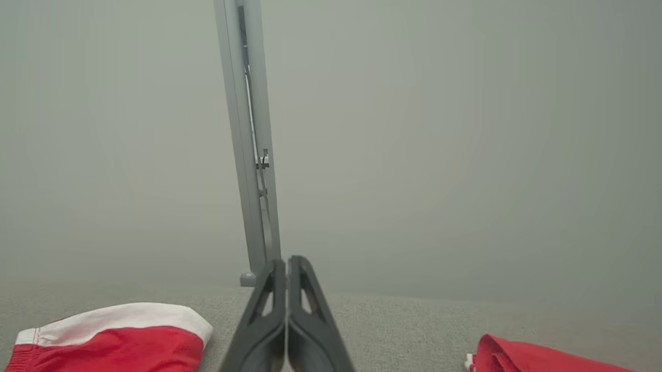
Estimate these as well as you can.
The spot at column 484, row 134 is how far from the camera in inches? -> 25 inches.
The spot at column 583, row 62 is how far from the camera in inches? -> 23 inches.
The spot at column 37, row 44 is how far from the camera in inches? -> 26 inches.
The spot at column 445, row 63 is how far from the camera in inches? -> 24 inches.
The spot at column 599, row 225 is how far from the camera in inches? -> 25 inches.
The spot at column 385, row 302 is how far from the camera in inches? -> 16 inches.
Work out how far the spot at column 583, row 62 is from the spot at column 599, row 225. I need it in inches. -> 10 inches.
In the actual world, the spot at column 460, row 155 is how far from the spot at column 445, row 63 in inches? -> 6 inches.
